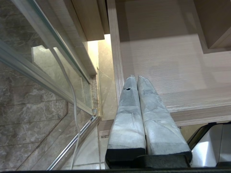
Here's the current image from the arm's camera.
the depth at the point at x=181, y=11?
45.9 cm

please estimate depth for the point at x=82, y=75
54.9 cm

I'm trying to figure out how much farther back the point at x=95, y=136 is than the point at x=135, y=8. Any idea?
13.3 cm

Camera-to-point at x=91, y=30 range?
46.7 cm

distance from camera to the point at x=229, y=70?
39.9 cm

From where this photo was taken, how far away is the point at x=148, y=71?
41.2 cm

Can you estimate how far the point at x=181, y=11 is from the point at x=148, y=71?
22.3 cm

